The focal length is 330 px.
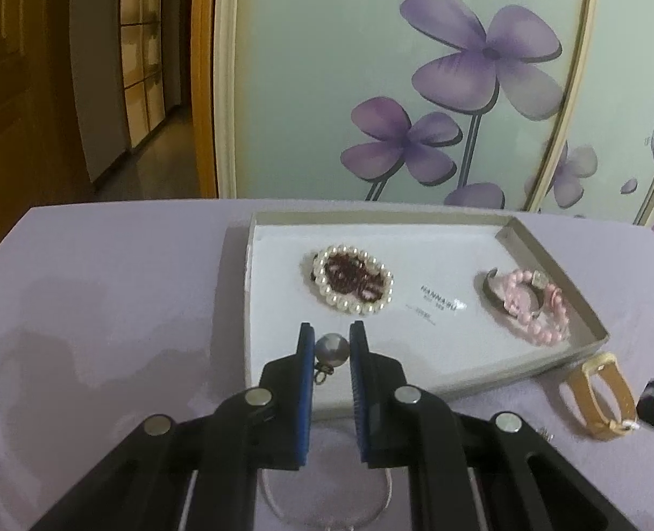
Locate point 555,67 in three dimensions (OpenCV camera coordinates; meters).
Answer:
(0.553, -0.473, 0.547)

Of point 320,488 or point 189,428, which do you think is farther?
point 320,488

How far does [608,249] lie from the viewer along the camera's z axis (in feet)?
1.22

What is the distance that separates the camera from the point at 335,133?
2.131 ft

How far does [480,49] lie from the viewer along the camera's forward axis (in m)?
0.53

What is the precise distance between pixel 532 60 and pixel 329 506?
86.0cm

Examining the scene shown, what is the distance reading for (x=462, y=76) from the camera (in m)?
0.58

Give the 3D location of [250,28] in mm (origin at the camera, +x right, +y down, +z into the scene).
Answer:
(-144, -436, 483)

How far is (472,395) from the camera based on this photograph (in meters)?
0.20

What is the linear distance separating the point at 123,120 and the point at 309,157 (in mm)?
2108

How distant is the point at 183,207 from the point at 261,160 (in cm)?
36.7

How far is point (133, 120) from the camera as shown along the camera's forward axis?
211.8 cm

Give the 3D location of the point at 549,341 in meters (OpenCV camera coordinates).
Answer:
(0.187, 0.066, 0.227)

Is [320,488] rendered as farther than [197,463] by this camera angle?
Yes

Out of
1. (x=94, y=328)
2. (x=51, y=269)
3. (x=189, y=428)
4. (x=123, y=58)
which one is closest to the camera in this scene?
(x=189, y=428)

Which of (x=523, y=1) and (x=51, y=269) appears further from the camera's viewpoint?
(x=523, y=1)

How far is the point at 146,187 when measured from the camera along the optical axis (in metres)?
1.92

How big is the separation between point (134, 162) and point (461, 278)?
2.62 metres

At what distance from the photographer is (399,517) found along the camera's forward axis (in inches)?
5.49

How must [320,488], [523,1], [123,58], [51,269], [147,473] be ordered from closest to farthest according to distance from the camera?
1. [147,473]
2. [320,488]
3. [51,269]
4. [523,1]
5. [123,58]

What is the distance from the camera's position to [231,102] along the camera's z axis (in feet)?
1.86

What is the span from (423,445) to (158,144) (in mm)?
3039

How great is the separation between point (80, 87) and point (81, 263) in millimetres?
1776
